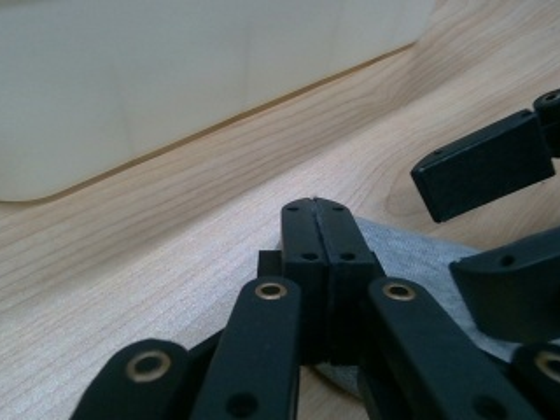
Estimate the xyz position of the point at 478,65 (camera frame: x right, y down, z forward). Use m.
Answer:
(0.133, -0.097, 0.255)

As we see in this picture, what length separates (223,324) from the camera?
0.118m

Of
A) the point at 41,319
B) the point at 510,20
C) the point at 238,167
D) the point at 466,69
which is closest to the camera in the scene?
the point at 41,319

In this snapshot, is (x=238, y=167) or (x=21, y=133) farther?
(x=238, y=167)

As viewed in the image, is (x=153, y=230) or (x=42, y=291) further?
(x=153, y=230)

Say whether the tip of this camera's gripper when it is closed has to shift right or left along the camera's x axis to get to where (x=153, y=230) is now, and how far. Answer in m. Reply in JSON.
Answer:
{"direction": "left", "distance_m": 0.056}

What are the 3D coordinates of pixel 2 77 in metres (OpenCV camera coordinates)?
(-0.076, -0.036, 0.102)

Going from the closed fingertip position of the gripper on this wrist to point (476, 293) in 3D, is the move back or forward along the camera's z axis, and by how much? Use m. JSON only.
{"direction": "back", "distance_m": 0.034}

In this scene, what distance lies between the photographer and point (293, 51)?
17.8 centimetres

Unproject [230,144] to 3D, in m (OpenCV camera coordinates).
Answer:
(-0.023, -0.030, 0.175)

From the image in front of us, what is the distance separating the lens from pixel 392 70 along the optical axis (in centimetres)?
23.8

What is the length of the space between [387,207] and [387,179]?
17 millimetres

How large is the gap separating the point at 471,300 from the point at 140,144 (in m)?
0.128

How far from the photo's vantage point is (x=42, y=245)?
0.425 feet

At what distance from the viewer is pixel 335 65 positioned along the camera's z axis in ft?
0.687

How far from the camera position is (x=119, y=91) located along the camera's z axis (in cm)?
12.9

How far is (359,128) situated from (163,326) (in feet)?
0.438

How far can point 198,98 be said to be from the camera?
0.515 feet

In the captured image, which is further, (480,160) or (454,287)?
(480,160)

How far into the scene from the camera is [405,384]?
0.056m

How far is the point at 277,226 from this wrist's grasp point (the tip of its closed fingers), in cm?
3.5

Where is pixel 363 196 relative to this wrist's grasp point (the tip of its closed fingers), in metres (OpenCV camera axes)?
(0.027, -0.012, 0.049)

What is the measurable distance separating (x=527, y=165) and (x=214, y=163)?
0.116 meters

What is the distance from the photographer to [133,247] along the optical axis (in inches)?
5.25

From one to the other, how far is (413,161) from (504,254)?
111 millimetres

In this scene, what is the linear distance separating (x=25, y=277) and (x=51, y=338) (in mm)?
25

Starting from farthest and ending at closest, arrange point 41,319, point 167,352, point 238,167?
point 238,167
point 41,319
point 167,352
